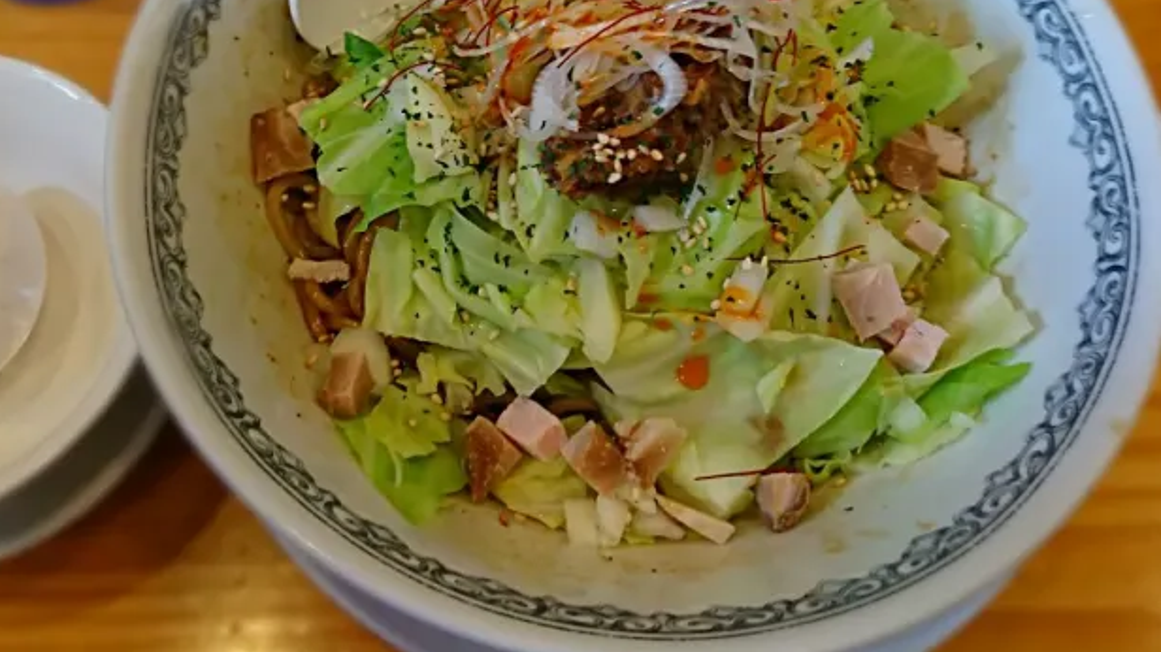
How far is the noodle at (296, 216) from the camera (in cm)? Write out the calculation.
Edge pixels: (288, 174), (316, 259)
Actual size ≈ 2.1 cm
Size in the image = sqrt((316 - 288)^2 + (259 - 174)^2) = 89 px
Focal length ≈ 1260 px
Distance from the camera = focal length * actual size / size in the image = 1260 * 2.1 / 89 = 29.7 cm
